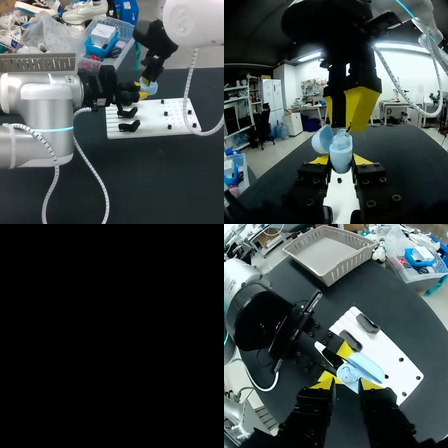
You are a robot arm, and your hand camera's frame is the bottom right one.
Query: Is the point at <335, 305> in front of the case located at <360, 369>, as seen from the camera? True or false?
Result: false
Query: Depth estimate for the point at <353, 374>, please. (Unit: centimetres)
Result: ~12.2 cm
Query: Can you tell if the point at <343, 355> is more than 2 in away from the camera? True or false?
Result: true
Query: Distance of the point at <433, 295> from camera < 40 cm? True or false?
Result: false
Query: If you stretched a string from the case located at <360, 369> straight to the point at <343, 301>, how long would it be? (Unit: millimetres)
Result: ~254 mm
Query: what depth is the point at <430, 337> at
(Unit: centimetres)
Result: ~25.5 cm
